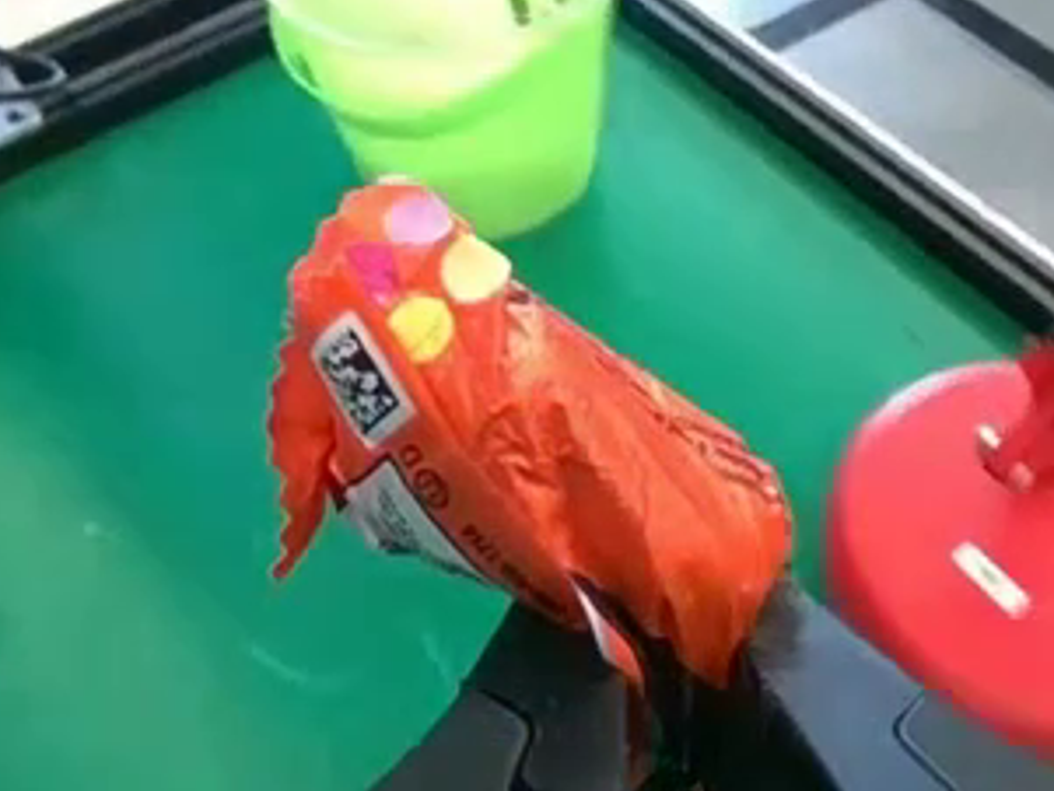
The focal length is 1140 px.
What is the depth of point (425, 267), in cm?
7.9
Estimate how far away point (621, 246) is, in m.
0.51
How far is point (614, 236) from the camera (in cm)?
51.4
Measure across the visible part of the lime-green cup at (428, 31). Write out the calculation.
Actual size ~ 13.0 cm
Opposite edges: (271, 12), (608, 54)
Size in pixels = sqrt((608 - 271)**2 + (54 - 12)**2) = 340 px
